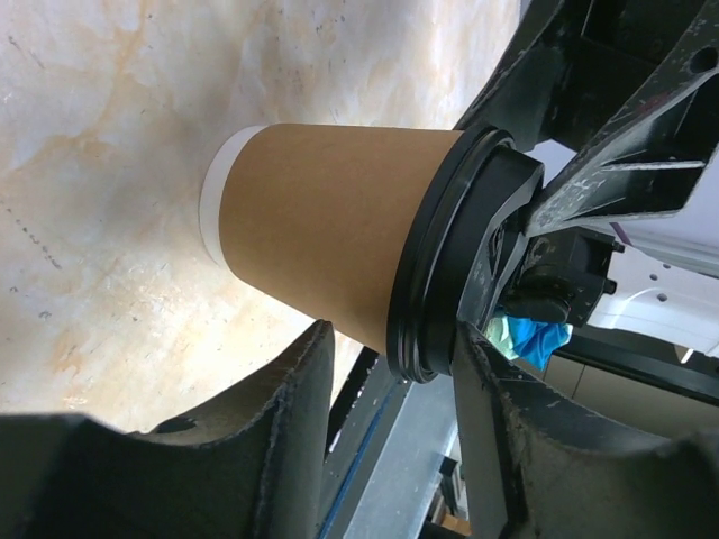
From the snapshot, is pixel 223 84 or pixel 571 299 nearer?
pixel 223 84

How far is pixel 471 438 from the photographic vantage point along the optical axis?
3.90 inches

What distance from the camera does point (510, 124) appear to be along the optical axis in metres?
0.22

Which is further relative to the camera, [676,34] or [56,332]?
[676,34]

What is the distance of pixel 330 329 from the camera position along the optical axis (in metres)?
0.14

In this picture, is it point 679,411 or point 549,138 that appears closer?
point 549,138

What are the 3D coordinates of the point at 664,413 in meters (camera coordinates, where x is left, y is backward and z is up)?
(-2.649, -4.020, -1.256)

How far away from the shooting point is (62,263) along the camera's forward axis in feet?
0.45

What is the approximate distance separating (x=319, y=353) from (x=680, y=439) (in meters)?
0.09

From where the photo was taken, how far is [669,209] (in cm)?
19.4

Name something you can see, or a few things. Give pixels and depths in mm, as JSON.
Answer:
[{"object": "lid", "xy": [422, 270], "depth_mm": 128}]

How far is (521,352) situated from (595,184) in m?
0.81

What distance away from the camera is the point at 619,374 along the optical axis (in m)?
4.10

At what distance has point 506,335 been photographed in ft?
2.86

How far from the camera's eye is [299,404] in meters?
0.09

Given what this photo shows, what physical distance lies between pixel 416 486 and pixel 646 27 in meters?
0.62

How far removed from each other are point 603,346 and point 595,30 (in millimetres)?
4500

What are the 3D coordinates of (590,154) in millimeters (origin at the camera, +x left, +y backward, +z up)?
(-82, -167, 41)
